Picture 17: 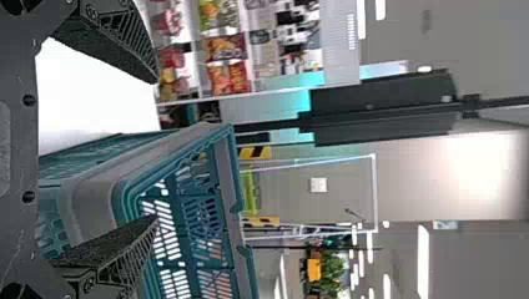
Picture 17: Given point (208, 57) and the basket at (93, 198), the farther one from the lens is point (208, 57).
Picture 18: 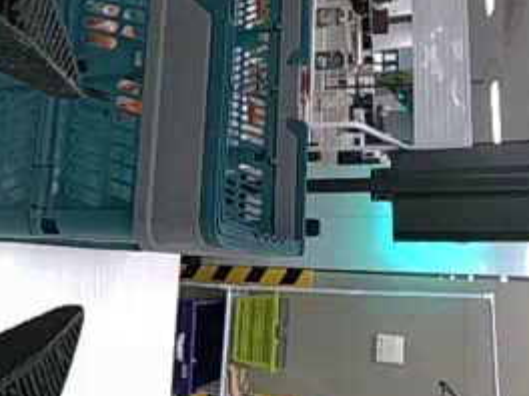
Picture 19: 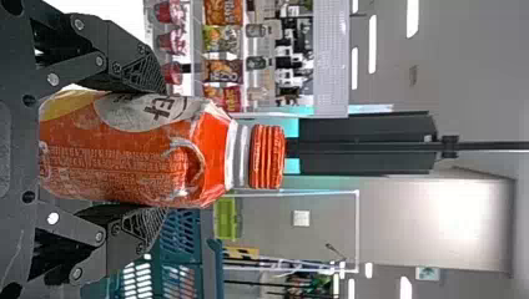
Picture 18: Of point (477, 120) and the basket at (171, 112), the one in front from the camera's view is the basket at (171, 112).
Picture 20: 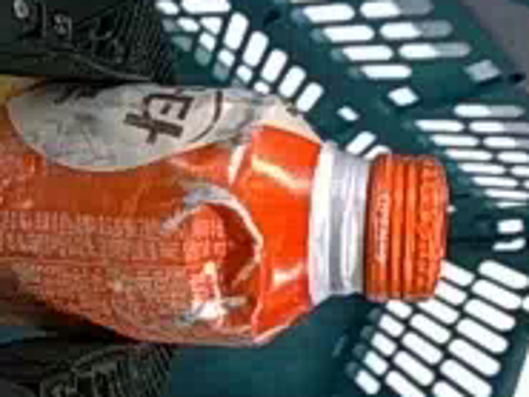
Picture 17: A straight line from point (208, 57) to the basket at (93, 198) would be 1.35 m long.
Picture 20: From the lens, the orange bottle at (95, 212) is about 0.16 m away.
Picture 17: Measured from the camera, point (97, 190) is 0.22 m away.
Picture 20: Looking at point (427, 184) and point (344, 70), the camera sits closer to point (427, 184).
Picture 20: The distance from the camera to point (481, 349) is 0.34 m.
